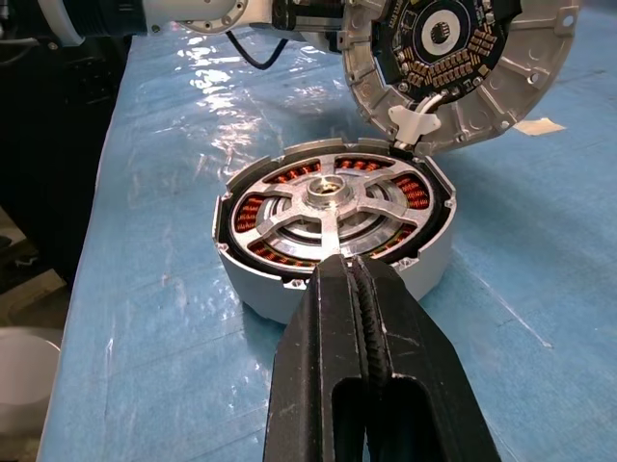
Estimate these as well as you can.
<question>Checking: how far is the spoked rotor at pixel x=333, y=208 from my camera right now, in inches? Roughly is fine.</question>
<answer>6 inches</answer>
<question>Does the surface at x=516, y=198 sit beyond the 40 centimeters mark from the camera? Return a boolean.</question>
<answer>false</answer>
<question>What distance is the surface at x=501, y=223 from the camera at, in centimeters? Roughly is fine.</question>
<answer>17 centimeters</answer>
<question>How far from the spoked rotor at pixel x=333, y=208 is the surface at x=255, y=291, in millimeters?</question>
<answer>43 millimeters</answer>
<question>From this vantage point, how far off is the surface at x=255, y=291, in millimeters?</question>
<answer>128 millimeters</answer>
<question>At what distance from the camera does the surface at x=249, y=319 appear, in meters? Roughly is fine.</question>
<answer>0.15 meters</answer>
